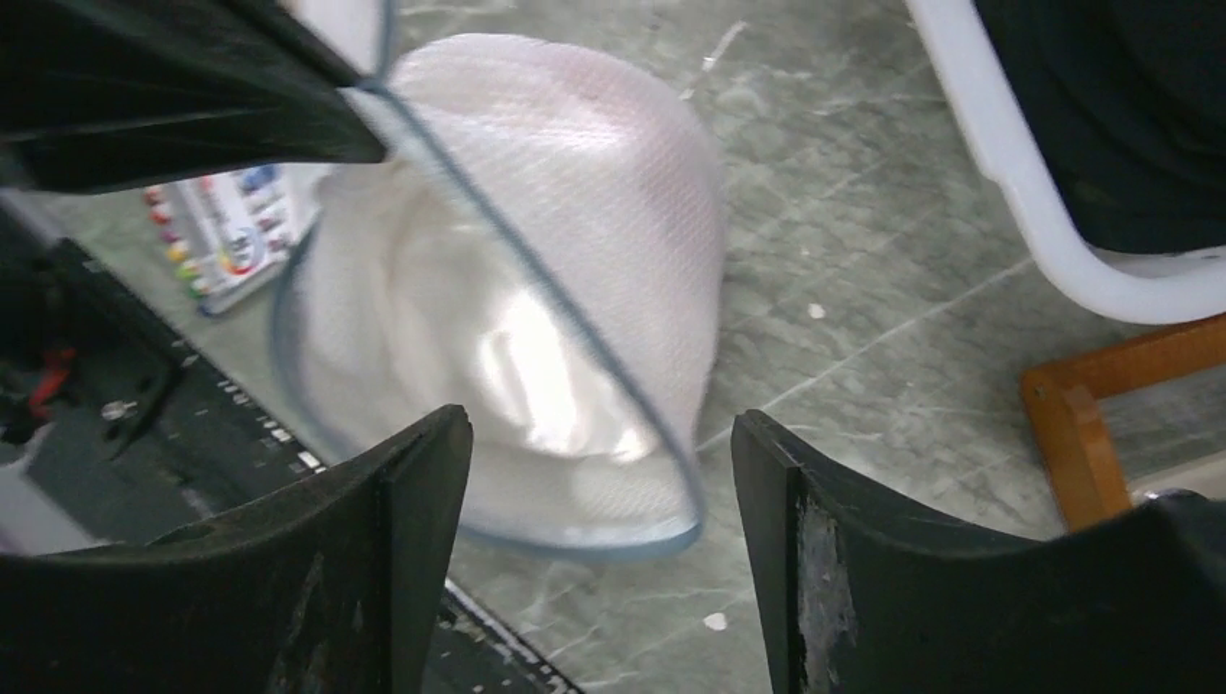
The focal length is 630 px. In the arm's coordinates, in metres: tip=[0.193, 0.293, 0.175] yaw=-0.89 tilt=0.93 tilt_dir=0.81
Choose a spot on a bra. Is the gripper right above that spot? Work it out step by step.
Bra: at (537, 376)
Where the gripper would land: (633, 410)
Error right in the image ≈ -0.045 m
Error up in the image ≈ 0.011 m
Image right, in the arm's axes = (cos(yaw), sin(yaw)) = (cos(-0.89), sin(-0.89)) = (0.629, -0.777)
Image up, in the arm's axes = (-sin(yaw), cos(yaw)) = (0.777, 0.629)
Move = error right · image right + error up · image up = -0.045 · (0.629, -0.777) + 0.011 · (0.777, 0.629) = (-0.020, 0.042) m
Goal = tip + move = (0.193, 0.293) + (-0.020, 0.042) = (0.173, 0.335) m
Distance to move = √((-0.020)² + 0.042²) = 0.047 m
Lined up (within 0.02 m)? 0.047 ≥ 0.02, so no
